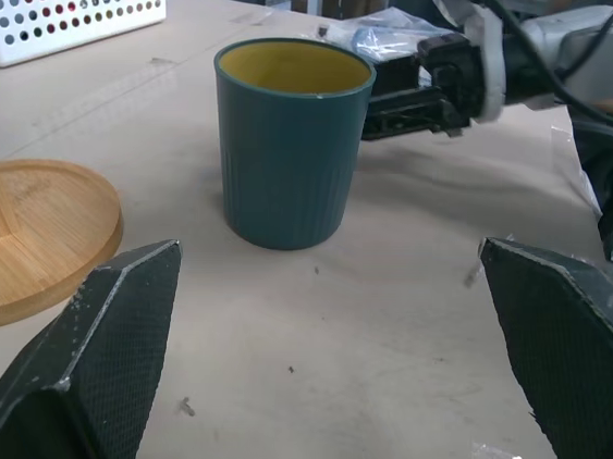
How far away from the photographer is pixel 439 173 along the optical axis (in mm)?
312

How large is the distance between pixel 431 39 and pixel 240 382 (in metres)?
0.225

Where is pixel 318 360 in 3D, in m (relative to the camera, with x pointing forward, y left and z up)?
(0.183, -0.005, -0.056)

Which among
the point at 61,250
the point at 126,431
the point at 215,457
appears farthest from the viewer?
the point at 61,250

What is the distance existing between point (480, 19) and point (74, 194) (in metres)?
0.249

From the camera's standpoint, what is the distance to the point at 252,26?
561 millimetres

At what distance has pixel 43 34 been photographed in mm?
401

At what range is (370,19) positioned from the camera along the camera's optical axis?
56.9 centimetres

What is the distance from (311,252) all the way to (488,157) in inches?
7.33

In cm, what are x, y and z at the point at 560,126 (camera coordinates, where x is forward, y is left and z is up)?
(39.2, -22.9, 9.3)

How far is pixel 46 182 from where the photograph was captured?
24.9 centimetres

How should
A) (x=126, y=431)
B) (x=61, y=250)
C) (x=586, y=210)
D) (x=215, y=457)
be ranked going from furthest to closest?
(x=586, y=210), (x=61, y=250), (x=215, y=457), (x=126, y=431)

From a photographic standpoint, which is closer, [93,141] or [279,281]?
[279,281]

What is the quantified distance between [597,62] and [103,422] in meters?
0.285

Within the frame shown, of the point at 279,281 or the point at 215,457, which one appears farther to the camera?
the point at 279,281

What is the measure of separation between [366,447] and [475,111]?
0.197 m

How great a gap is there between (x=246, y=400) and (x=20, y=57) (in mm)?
406

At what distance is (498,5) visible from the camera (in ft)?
0.744

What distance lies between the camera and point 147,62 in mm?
435

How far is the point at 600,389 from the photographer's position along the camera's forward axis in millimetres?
62

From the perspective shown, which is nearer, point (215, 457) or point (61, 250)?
point (215, 457)

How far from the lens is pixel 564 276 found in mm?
71

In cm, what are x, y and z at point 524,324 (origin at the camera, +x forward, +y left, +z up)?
(8.1, -4.1, -1.8)
